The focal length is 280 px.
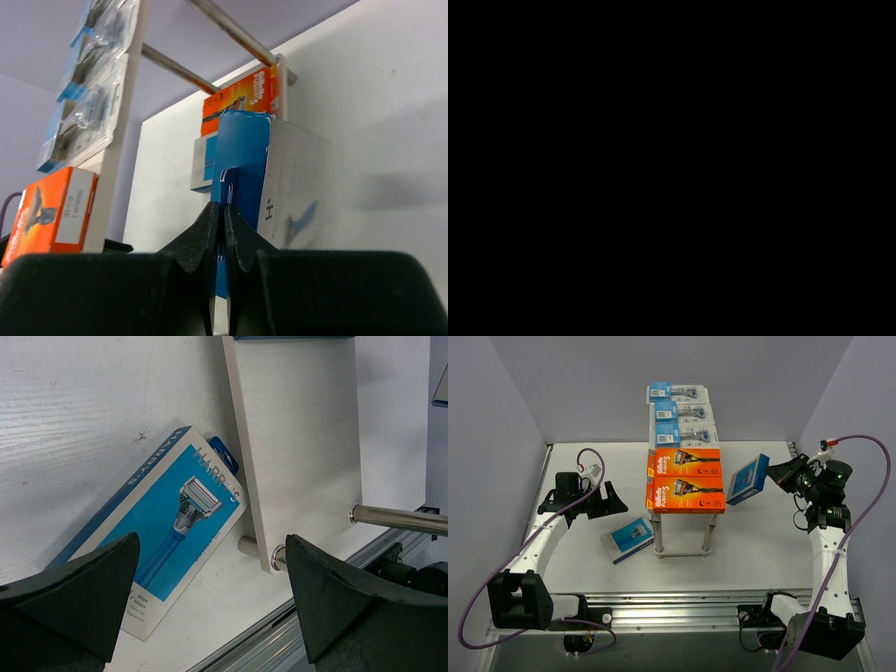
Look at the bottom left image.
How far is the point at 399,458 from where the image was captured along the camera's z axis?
59.4 cm

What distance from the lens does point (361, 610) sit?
69 millimetres

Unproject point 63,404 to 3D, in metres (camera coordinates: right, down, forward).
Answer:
(-0.135, -0.087, 0.231)

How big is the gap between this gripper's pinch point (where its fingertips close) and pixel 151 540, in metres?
0.13

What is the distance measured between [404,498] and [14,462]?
28.72 inches

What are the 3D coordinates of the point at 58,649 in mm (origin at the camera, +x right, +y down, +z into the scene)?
(-46, 40, 76)

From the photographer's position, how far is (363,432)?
498 mm

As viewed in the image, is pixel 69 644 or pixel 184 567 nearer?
pixel 69 644

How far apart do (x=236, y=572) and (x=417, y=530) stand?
0.23m

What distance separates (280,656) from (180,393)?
0.42 metres

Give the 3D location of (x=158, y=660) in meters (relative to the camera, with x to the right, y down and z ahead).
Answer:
(-0.075, 0.179, 0.318)

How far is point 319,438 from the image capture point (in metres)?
0.33

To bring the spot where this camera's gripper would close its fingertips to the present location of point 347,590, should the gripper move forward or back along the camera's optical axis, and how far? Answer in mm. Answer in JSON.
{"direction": "back", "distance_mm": 71}

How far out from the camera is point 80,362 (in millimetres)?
233

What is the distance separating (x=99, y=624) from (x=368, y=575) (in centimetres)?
9.7

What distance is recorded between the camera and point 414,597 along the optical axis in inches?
2.64

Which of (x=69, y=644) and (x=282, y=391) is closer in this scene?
(x=69, y=644)

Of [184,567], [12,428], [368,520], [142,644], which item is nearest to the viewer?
[12,428]

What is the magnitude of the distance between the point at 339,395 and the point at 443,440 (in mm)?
553

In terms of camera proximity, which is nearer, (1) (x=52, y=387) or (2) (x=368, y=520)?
(1) (x=52, y=387)

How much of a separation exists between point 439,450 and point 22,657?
911 millimetres

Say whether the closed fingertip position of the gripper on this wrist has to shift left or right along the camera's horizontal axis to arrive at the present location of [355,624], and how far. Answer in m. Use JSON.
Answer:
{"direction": "right", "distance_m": 0.040}

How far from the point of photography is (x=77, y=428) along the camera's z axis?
239 millimetres

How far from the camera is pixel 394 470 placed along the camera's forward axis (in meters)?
0.59

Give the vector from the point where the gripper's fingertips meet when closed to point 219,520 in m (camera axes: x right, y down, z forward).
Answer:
(0.002, -0.002, 0.150)

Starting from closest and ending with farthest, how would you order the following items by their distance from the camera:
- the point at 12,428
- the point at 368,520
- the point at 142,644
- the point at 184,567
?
the point at 12,428 → the point at 184,567 → the point at 142,644 → the point at 368,520

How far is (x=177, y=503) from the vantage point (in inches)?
10.56
